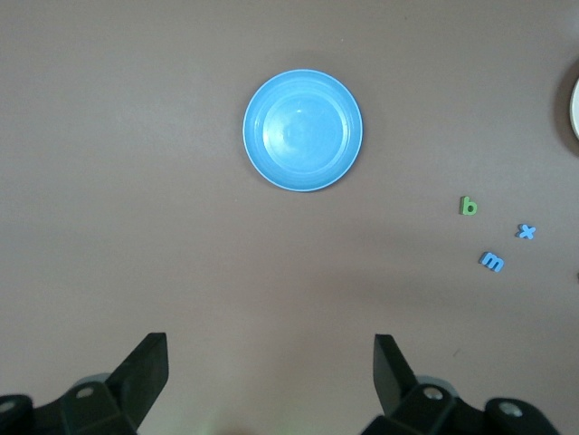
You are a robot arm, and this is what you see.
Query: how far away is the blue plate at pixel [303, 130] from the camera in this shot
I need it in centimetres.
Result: 60.2 cm
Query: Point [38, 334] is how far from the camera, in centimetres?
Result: 67.0 cm
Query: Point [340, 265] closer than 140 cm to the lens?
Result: Yes
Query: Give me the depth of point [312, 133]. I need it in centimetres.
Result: 60.3 cm
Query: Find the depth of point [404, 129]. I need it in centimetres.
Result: 60.4 cm
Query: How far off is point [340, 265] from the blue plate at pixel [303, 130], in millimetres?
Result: 250 mm
